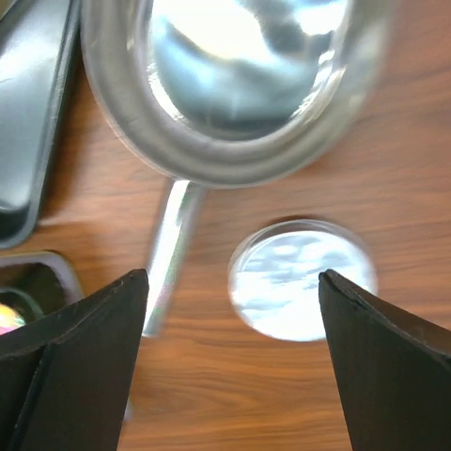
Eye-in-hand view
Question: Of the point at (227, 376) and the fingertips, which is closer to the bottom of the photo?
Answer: The point at (227, 376) is nearer the bottom of the photo than the fingertips.

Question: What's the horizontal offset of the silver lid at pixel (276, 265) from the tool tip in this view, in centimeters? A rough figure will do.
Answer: 3 centimeters right, roughly.

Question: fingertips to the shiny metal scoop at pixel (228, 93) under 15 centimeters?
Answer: yes

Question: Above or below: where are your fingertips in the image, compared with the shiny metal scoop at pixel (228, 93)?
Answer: In the image, the fingertips are below the shiny metal scoop at pixel (228, 93).

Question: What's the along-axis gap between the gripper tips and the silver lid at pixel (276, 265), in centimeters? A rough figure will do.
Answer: Around 5 centimeters to go.

